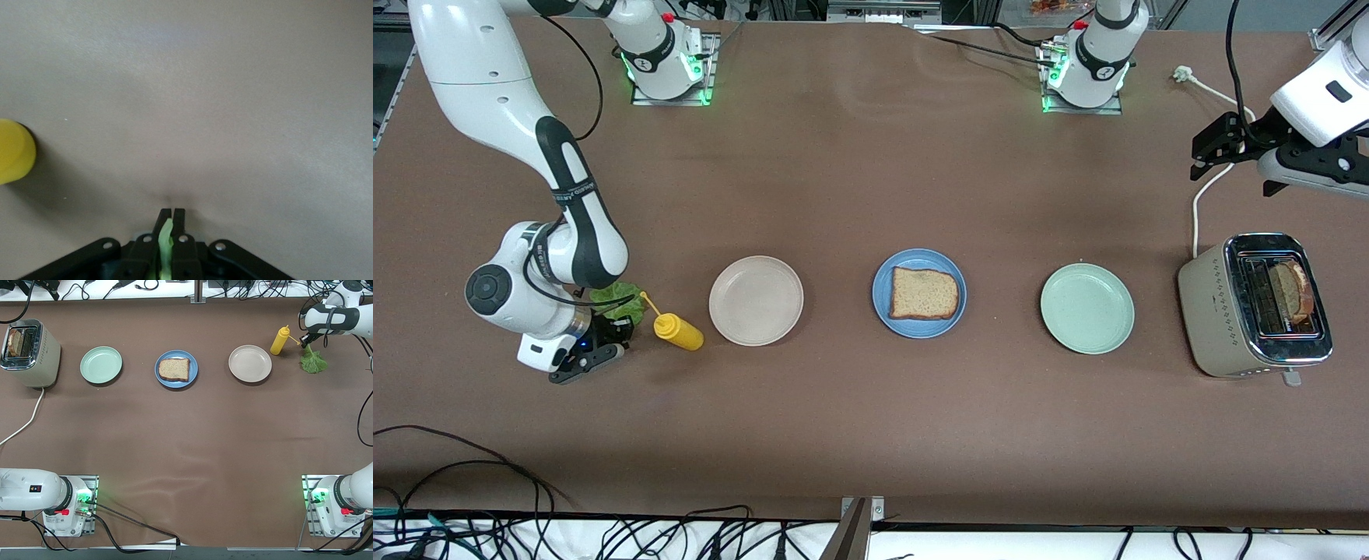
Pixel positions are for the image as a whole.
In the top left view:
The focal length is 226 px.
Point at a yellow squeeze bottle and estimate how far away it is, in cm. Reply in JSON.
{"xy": [15, 150], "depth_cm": 14.9}
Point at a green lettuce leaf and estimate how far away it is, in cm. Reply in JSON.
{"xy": [167, 234], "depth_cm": 13.0}
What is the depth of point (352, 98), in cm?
15.8
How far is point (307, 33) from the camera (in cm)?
15.6
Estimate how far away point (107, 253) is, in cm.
10.5
